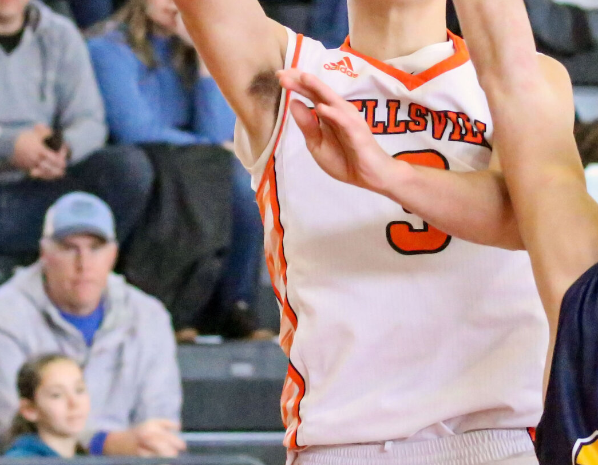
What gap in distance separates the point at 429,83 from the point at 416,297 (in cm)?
52

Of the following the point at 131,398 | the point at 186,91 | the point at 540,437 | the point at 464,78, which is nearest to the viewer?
the point at 540,437

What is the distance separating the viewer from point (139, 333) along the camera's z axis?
12569 millimetres

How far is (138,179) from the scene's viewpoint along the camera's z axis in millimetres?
13847

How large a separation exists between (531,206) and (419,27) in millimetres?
1299

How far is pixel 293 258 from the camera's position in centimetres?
632

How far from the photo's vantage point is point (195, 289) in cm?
1416

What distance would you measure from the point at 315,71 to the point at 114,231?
7048 mm

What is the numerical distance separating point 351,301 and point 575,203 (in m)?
0.78

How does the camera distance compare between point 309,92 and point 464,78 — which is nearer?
point 309,92

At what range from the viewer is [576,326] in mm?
5284

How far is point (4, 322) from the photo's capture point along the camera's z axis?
1237 centimetres

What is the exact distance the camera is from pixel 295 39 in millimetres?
6567

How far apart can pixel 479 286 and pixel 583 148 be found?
8471 mm

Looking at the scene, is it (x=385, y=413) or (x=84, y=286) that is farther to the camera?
(x=84, y=286)

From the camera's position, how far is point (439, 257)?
243 inches

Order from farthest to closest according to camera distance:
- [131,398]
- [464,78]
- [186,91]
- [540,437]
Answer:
1. [186,91]
2. [131,398]
3. [464,78]
4. [540,437]

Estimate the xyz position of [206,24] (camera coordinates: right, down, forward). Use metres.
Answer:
(-0.16, -0.36, 6.21)

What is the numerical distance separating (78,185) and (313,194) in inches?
309

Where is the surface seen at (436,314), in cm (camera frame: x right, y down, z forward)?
(23, 14, 614)

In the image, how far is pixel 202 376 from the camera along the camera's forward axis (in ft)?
45.5

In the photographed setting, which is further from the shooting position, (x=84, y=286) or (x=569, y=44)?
(x=569, y=44)

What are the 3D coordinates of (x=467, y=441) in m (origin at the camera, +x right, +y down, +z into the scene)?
(0.28, 0.35, 6.06)
